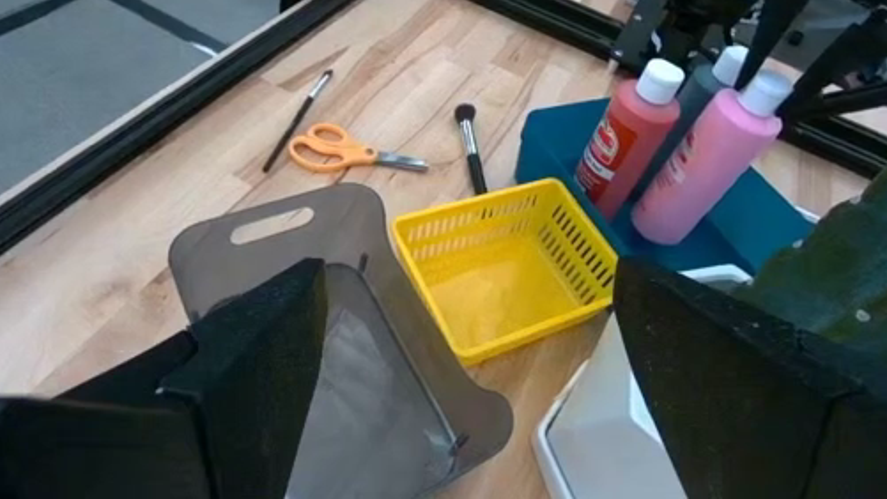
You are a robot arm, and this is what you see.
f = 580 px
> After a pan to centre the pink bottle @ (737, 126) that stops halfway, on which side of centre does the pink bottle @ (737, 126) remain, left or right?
right
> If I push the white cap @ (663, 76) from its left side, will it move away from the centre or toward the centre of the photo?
away from the centre
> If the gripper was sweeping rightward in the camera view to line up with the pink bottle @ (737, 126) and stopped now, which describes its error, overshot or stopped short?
stopped short
